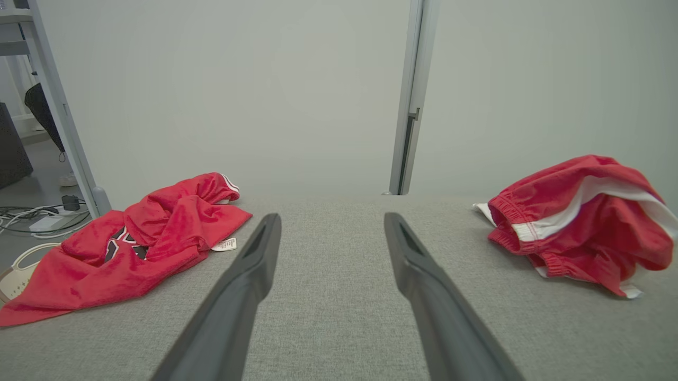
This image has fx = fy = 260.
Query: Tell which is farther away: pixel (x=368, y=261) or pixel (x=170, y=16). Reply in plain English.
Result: Given pixel (x=368, y=261) and pixel (x=170, y=16), the farther one from the lens is pixel (x=170, y=16).
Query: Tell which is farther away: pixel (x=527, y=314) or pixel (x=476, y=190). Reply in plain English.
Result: Given pixel (x=527, y=314) and pixel (x=476, y=190), the farther one from the lens is pixel (x=476, y=190).
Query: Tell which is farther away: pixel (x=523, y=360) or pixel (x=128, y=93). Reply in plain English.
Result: Given pixel (x=523, y=360) and pixel (x=128, y=93), the farther one from the lens is pixel (x=128, y=93).
